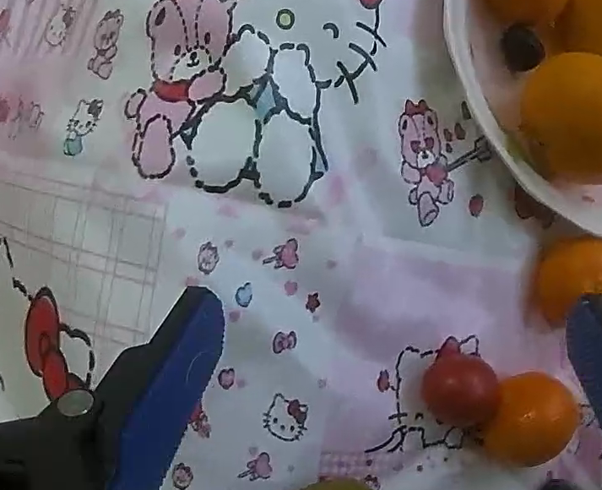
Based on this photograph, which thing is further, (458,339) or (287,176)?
(458,339)

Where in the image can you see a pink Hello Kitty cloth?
[239, 142]

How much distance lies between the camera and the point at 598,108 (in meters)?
0.18

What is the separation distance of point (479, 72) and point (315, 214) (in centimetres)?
10.4

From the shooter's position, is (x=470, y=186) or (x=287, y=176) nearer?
(x=287, y=176)

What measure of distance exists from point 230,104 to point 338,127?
0.140ft

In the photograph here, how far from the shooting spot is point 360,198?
0.663 feet

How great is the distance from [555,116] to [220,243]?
0.14 metres

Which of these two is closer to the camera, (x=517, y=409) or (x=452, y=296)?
(x=517, y=409)

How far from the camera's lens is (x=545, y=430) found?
185 millimetres

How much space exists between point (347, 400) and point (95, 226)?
0.12 metres

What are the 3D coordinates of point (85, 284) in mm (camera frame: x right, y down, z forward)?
(-81, 17, 184)

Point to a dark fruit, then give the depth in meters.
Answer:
[523, 46], 0.220 meters

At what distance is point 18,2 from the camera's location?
0.685 ft

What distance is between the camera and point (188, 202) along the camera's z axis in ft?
0.60

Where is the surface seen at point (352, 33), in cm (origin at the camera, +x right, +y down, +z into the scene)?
(1.9, -8.4, 19.5)

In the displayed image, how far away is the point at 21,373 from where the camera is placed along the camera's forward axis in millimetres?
201

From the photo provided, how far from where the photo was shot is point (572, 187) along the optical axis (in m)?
0.22

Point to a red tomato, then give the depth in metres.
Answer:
[460,384], 0.193 metres

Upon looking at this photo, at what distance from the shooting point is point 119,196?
0.601ft
